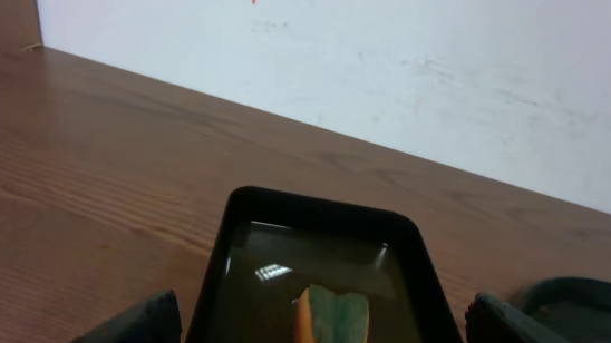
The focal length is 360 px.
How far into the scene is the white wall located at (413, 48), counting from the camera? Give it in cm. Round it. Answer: approximately 54 centimetres
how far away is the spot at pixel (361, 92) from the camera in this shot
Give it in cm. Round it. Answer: approximately 59 centimetres
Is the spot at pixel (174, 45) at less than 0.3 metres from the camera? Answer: nope
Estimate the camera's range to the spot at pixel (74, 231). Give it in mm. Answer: approximately 316 millimetres
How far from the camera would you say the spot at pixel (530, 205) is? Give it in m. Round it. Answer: approximately 0.55 metres
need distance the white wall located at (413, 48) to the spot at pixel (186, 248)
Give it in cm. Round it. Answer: approximately 43 centimetres
